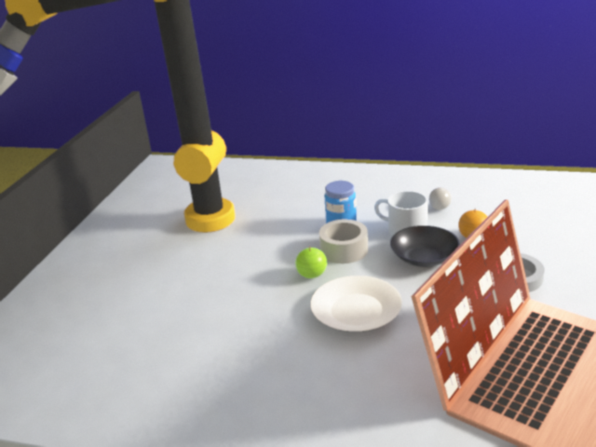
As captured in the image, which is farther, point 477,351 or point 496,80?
point 496,80

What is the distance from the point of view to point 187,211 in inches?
64.20

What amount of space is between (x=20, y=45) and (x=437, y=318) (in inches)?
46.04

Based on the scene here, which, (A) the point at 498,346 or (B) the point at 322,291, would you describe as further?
(B) the point at 322,291

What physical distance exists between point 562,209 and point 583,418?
25.84 inches

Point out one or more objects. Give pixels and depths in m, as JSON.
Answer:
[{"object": "plate", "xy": [356, 303], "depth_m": 1.326}, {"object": "mug", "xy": [404, 216], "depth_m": 1.485}]

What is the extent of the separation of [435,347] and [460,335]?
0.249 ft

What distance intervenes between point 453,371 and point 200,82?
0.801m

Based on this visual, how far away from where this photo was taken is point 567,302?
1285 millimetres

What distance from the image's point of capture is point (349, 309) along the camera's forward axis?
131.0 cm

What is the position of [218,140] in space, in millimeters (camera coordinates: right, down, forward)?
(-182, -191, 1577)

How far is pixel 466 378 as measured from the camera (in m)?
1.103

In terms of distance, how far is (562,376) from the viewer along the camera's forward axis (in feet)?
3.621

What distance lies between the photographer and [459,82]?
3.572m

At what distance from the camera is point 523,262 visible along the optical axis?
1.382 meters

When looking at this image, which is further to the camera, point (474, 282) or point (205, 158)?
point (205, 158)

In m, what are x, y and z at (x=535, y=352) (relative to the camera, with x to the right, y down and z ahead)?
(0.399, 0.216, 1.156)

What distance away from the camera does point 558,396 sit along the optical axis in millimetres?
1070
